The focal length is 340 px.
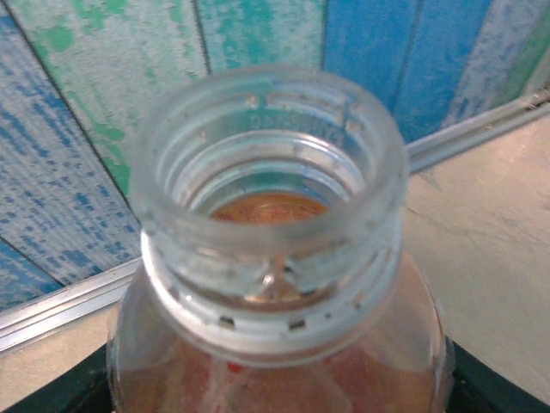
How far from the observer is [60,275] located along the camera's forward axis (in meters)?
0.263

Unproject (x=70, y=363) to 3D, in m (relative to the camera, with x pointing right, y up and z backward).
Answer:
(-0.121, -0.092, -0.195)

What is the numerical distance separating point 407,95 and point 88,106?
26.0 cm

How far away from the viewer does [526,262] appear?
0.718ft

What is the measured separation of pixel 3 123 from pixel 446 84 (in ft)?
1.142

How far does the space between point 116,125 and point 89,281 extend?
13.9 cm

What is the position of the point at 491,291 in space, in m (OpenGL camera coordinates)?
(0.134, -0.053, -0.208)

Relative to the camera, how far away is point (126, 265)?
28.0 cm

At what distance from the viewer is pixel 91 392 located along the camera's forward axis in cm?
6.4

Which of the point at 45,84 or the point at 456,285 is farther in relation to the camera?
the point at 456,285

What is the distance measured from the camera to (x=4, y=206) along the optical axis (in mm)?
202

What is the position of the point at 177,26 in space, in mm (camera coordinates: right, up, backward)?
(-53, 96, -177)

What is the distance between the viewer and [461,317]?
0.652 feet

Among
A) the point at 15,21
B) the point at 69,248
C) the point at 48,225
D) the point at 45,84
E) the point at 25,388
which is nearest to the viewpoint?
the point at 15,21

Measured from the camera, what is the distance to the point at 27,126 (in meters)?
0.177

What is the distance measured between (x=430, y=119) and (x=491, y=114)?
0.084m

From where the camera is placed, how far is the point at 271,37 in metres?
0.206

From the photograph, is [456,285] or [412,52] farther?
[412,52]

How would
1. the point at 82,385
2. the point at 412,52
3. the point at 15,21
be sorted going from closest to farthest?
1. the point at 82,385
2. the point at 15,21
3. the point at 412,52

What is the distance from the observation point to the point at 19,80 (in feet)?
0.529

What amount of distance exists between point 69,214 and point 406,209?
240mm

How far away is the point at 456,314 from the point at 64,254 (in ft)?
0.899

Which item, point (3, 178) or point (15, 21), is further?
point (3, 178)
